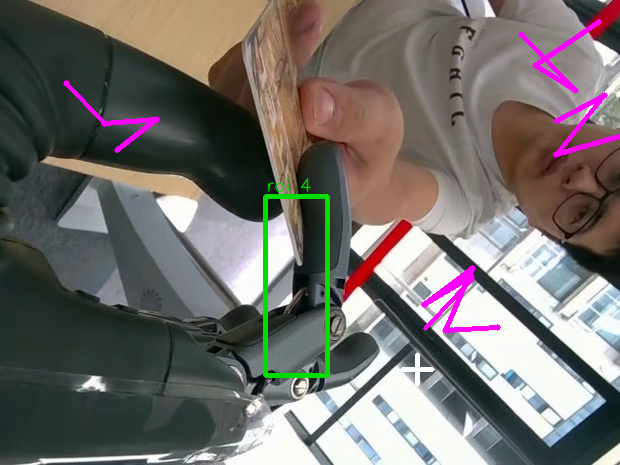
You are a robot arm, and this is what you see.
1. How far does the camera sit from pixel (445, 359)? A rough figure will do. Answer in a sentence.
The distance from the camera to pixel (445, 359) is 3.4 m.
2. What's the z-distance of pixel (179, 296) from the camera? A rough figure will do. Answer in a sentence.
Pixel (179, 296) lies at roughly 1.3 m from the camera.
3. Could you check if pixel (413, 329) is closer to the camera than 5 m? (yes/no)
Yes.
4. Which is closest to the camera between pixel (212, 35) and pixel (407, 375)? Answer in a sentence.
Between pixel (212, 35) and pixel (407, 375), the one more in the foreground is pixel (212, 35).
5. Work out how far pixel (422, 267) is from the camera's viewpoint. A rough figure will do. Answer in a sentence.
In camera coordinates, pixel (422, 267) has a depth of 4.0 m.
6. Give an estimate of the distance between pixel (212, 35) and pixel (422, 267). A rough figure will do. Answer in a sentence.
The 3D distance between pixel (212, 35) and pixel (422, 267) comes to 3.7 m.
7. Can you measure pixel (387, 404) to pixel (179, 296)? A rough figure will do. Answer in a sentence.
The segment joining pixel (387, 404) and pixel (179, 296) has a length of 3.0 m.
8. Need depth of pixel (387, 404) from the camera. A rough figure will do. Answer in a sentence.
The z-distance from the camera to pixel (387, 404) is 3.7 m.
